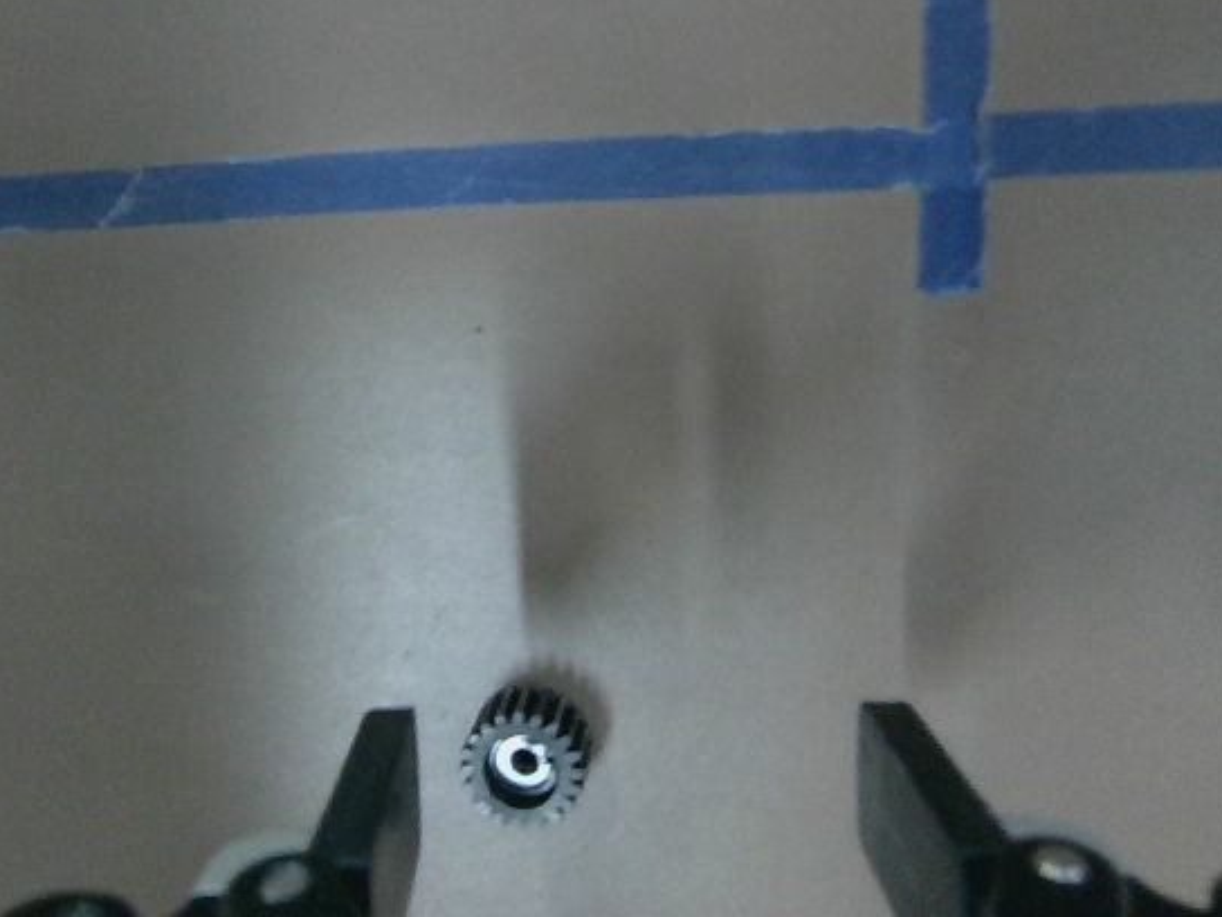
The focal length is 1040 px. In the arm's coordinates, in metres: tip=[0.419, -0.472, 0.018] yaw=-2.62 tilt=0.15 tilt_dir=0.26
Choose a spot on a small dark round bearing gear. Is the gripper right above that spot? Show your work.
Small dark round bearing gear: at (531, 742)
Where the gripper would land: (644, 694)
Gap right in the picture ≈ -0.019 m
Gap up in the picture ≈ -0.007 m
Picture right, in the arm's axes = (cos(yaw), sin(yaw)) = (cos(-2.62), sin(-2.62)) = (-0.867, -0.498)
Picture up, in the arm's axes = (-sin(yaw), cos(yaw)) = (0.498, -0.867)
Move = gap right × picture right + gap up × picture up = -0.019 × (-0.867, -0.498) + (-0.007) × (0.498, -0.867) = (0.013, 0.016) m
Target = tip + move = (0.419, -0.472) + (0.013, 0.016) = (0.432, -0.456) m
Distance to move = √(0.013² + 0.016²) = 0.021 m
Lined up (within 0.02 m)? 0.021 ≥ 0.02, so no
